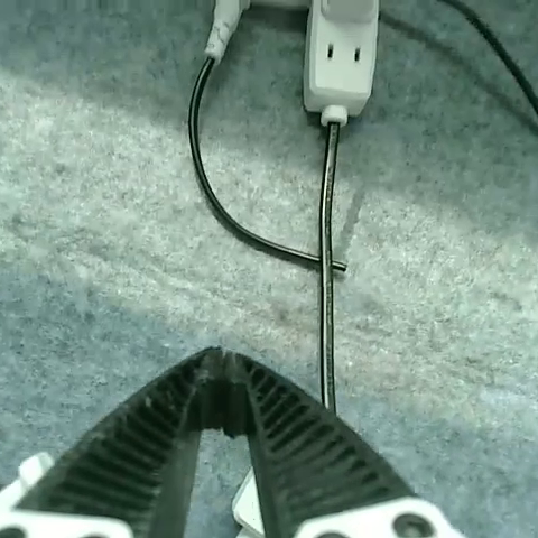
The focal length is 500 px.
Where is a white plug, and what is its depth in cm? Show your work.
Location: (341, 39)
Opposite edges: (305, 60), (375, 64)
Size in pixels = sqrt((375 - 305)^2 + (64 - 60)^2) = 70 px
Physical size: about 2.9 cm
Distance from the camera = focal length * physical size / size in pixels = 500 * 2.9 / 70 = 20.7 cm
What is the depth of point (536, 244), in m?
0.232
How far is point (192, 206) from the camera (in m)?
0.217
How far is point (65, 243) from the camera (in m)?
0.209
